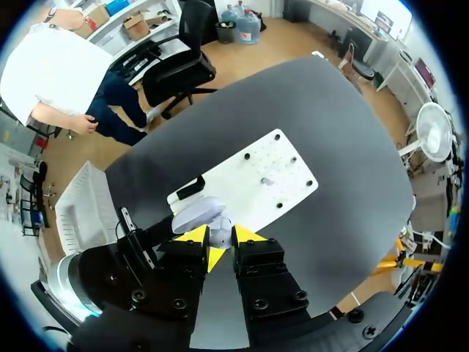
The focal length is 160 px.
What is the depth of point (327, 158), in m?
0.304
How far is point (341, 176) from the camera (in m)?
0.290
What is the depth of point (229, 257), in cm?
28.9
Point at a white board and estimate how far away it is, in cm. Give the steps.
Position in the image: (254, 203)
Edge pixels: (223, 161), (264, 227)
Size in the image = sqrt((264 - 223)^2 + (227 - 161)^2) = 78 px
Physical size ≈ 16.1 cm
Distance = focal length * physical size / size in the image = 160 * 16.1 / 78 = 33.0 cm
